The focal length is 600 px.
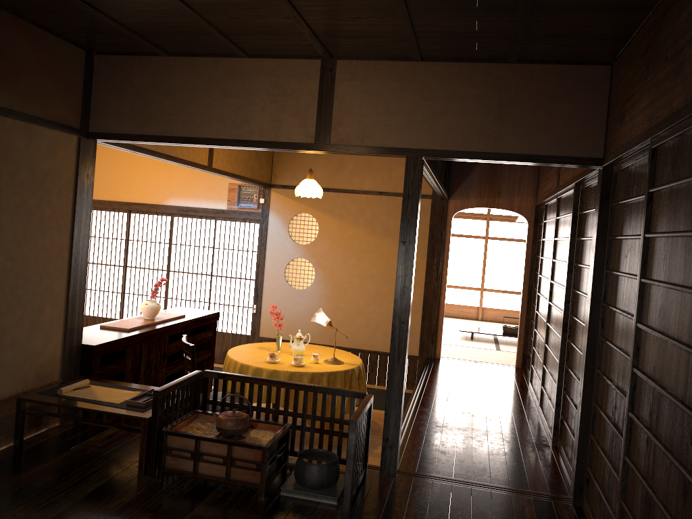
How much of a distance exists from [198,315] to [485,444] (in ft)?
10.2

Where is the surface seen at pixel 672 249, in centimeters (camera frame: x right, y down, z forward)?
(122, 3, 224)

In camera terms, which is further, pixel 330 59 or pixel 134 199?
pixel 134 199

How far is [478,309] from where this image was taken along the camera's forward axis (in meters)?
11.6

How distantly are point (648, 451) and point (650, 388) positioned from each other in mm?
236

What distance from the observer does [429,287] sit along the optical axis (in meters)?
7.57

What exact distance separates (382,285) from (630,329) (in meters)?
4.91

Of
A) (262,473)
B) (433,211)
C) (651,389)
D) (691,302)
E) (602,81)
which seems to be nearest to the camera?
(691,302)

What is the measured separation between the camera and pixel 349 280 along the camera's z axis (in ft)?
25.6

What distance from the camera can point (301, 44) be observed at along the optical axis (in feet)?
11.9

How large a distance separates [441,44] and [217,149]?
3470 mm

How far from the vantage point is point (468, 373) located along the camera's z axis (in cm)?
685

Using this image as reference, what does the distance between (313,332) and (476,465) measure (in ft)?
13.4

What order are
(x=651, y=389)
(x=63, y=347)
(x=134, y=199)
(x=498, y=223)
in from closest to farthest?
(x=651, y=389), (x=63, y=347), (x=134, y=199), (x=498, y=223)

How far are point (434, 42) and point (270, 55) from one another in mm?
1118

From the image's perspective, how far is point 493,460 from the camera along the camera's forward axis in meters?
4.15

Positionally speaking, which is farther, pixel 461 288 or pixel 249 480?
pixel 461 288

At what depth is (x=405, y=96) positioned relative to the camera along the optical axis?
376 centimetres

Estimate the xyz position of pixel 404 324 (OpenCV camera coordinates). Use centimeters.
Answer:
(37, 51, 375)

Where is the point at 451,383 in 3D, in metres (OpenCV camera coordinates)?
(1.11, 1.49, 6.30)

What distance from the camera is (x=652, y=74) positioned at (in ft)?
8.67

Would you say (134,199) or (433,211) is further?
(134,199)

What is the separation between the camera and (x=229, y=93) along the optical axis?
4.00 meters
